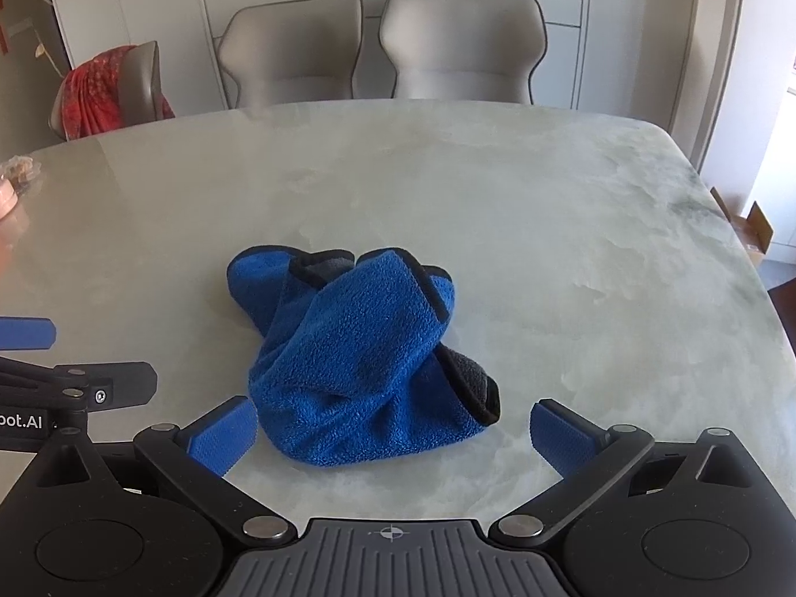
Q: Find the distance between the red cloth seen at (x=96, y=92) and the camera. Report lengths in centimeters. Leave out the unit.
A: 97.2
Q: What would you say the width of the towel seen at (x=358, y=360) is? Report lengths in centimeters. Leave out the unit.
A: 14.9
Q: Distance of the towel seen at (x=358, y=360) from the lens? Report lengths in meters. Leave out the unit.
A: 0.252
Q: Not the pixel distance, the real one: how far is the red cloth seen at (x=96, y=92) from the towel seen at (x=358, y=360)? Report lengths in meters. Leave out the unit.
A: 1.346
